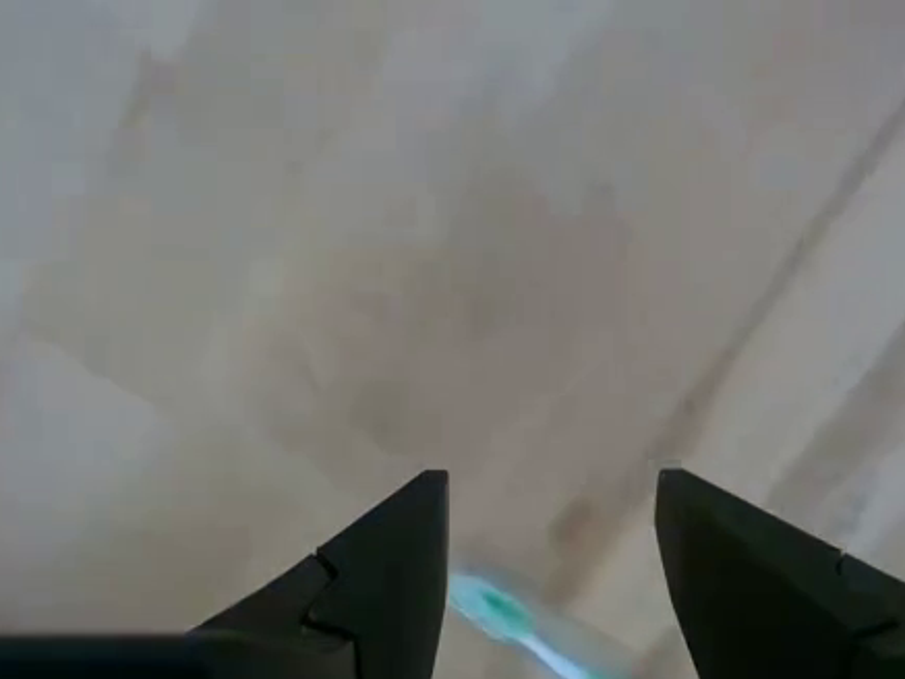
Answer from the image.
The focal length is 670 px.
How far must the arm move sideways so the gripper is aligned with the green toothbrush (cm)? No need to be exact. Number only. Positive means right.
Answer:
-1
Up or down in my own frame, to aim at the green toothbrush?
Answer:
down
Project the fingertip-to-green toothbrush vector onto the approach axis: how long is it (cm)? No need to be exact. Number only.
Answer:
10
